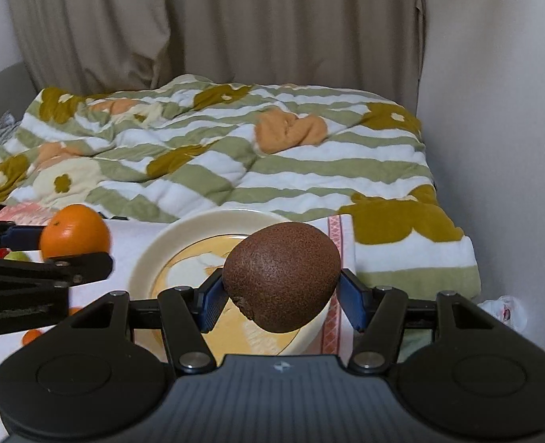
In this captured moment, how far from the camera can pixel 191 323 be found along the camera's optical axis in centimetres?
7.7

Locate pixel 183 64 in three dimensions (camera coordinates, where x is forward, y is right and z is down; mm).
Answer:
(1259, -443, -759)

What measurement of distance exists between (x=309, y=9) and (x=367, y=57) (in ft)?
1.14

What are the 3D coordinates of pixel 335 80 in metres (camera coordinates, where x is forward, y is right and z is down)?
(1.266, 0.296, -0.663)

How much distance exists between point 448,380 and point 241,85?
1348 mm

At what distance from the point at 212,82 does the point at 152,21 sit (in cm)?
42.0

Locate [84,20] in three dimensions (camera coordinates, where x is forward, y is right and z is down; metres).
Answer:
(0.987, -0.946, -0.966)

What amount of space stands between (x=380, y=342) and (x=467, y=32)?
95.9 cm

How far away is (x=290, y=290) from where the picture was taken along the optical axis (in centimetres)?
11.4

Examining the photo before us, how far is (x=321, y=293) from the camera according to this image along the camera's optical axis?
11.9 centimetres

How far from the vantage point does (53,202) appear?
2.389ft

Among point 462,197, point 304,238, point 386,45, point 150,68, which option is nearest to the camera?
point 304,238

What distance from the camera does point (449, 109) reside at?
0.82m

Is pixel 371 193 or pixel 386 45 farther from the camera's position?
pixel 386 45

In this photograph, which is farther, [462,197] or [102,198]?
[462,197]

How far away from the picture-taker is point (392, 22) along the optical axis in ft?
3.26

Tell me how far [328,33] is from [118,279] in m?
1.26

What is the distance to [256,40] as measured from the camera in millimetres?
1171

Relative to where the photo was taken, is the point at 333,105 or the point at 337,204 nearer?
the point at 337,204

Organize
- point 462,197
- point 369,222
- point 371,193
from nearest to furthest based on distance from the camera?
point 369,222 → point 371,193 → point 462,197

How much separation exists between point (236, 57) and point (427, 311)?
1.44 meters

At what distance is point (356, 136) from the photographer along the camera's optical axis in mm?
826

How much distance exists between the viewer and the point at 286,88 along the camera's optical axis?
113.7cm
